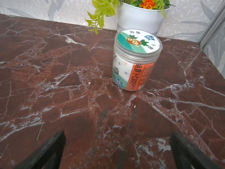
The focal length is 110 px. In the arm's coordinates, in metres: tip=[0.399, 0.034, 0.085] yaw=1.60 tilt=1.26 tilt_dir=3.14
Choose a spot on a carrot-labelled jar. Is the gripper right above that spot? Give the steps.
Carrot-labelled jar: at (136, 64)
Going straight down, the gripper lands at: (109, 156)
Error right in the picture: about 0.036 m
Error up in the picture: about 0.103 m
Picture right, in the arm's axes = (cos(yaw), sin(yaw)) = (cos(1.60), sin(1.60)) = (-0.029, 1.000)
Picture up, in the arm's axes = (-sin(yaw), cos(yaw)) = (-1.000, -0.029)
Move = error right * picture right + error up * picture up = 0.036 * (-0.029, 1.000) + 0.103 * (-1.000, -0.029) = (-0.104, 0.033) m
New position = tip + move = (0.399, 0.034) + (-0.104, 0.033) = (0.295, 0.067) m
Distance to move = sqrt((-0.104)^2 + 0.033^2) = 0.109 m
Lined up (within 0.02 m)? 0.109 >= 0.02, so no
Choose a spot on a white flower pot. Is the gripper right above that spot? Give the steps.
White flower pot: at (139, 18)
Going straight down, the gripper lands at: (109, 156)
Error right in the picture: about 0.049 m
Error up in the picture: about 0.204 m
Picture right, in the arm's axes = (cos(yaw), sin(yaw)) = (cos(1.60), sin(1.60)) = (-0.029, 1.000)
Picture up, in the arm's axes = (-sin(yaw), cos(yaw)) = (-1.000, -0.029)
Move = error right * picture right + error up * picture up = 0.049 * (-0.029, 1.000) + 0.204 * (-1.000, -0.029) = (-0.205, 0.043) m
New position = tip + move = (0.399, 0.034) + (-0.205, 0.043) = (0.194, 0.077) m
Distance to move = sqrt((-0.205)^2 + 0.043^2) = 0.209 m
Lined up (within 0.02 m)? 0.209 >= 0.02, so no
